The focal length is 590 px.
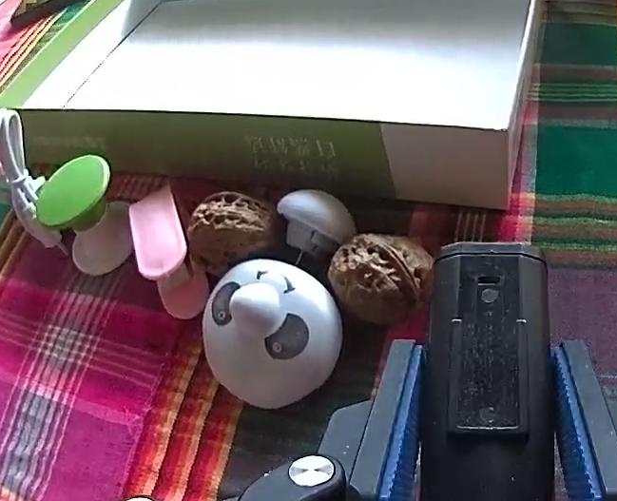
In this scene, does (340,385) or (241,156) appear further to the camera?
(241,156)

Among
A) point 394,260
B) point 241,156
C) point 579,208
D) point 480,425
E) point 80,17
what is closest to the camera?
point 480,425

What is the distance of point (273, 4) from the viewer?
30.2 centimetres

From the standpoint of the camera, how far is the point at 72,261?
225mm

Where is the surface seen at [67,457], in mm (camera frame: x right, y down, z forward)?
(-83, 66, 172)

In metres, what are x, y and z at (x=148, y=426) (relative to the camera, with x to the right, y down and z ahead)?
(-0.052, 0.053, 0.171)

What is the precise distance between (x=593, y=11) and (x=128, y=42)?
25.9 cm

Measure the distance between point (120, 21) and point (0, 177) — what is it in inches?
4.50

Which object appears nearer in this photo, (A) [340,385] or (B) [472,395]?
(B) [472,395]

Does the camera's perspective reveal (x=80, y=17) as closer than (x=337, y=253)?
No

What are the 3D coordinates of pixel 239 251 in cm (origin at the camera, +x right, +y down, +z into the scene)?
(-2.1, 0.0, 17.6)

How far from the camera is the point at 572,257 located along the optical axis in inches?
6.46

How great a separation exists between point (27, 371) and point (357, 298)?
0.434 feet

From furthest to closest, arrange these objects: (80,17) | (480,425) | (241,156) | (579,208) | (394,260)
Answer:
(80,17), (241,156), (579,208), (394,260), (480,425)

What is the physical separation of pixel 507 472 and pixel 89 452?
134mm

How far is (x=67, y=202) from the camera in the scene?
199 millimetres

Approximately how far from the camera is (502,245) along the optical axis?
114 mm

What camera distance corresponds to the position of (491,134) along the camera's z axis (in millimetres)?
157

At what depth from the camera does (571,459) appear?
3.24 inches

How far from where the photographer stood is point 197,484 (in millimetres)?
156

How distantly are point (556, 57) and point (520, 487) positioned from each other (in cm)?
19.5

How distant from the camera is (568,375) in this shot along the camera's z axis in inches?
3.74

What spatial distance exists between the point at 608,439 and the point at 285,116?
0.450 feet
